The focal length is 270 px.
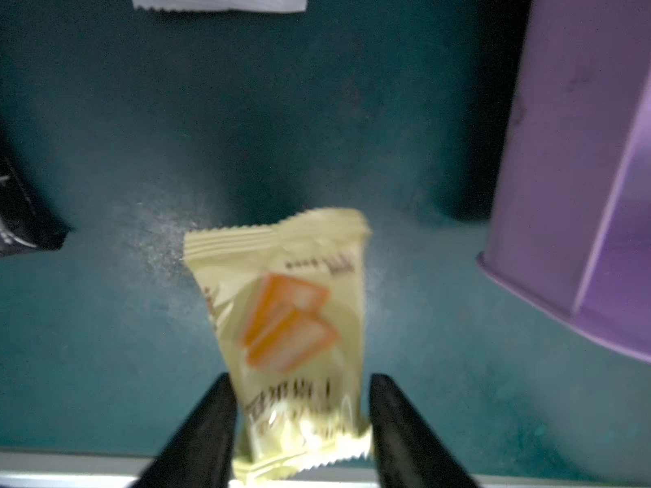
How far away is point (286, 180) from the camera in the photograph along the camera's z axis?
11.6 centimetres

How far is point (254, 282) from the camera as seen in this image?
0.264 feet

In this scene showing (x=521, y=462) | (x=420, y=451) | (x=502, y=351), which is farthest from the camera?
(x=521, y=462)

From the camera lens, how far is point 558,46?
89mm

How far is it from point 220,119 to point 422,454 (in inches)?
4.55

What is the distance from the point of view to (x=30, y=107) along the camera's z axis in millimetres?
86

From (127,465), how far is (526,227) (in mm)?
223

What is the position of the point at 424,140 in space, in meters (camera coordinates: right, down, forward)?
(0.043, -0.043, 0.124)

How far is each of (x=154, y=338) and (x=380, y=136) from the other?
13.7 centimetres

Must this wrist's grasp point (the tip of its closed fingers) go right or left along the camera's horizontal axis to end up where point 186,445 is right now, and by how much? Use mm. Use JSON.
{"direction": "left", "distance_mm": 25}

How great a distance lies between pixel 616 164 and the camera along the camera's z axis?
0.253ft

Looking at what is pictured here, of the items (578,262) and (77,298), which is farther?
(77,298)

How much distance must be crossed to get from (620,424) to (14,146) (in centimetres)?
43.8

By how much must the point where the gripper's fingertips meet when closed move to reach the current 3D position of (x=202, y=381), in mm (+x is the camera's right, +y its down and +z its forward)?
(-58, 20, 46)

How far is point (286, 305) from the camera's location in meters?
0.08

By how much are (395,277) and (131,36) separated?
0.14 metres

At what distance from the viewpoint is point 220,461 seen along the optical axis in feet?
0.26

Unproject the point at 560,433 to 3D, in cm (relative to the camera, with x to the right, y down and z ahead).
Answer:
(19.1, 14.5, 24.1)

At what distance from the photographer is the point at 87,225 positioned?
0.337 ft

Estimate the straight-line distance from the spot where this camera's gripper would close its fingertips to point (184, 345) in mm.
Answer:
73

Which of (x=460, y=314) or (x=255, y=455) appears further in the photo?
(x=460, y=314)

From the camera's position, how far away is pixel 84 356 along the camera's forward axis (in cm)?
12.2

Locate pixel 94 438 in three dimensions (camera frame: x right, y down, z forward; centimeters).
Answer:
(-12.4, 9.8, 13.9)

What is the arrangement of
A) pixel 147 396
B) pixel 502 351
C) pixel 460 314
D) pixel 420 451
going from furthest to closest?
pixel 502 351 > pixel 460 314 > pixel 147 396 > pixel 420 451

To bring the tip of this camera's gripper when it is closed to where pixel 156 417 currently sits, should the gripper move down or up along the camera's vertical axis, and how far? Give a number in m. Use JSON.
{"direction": "down", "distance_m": 0.040}

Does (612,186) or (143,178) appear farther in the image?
(143,178)

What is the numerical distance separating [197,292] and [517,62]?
0.558ft
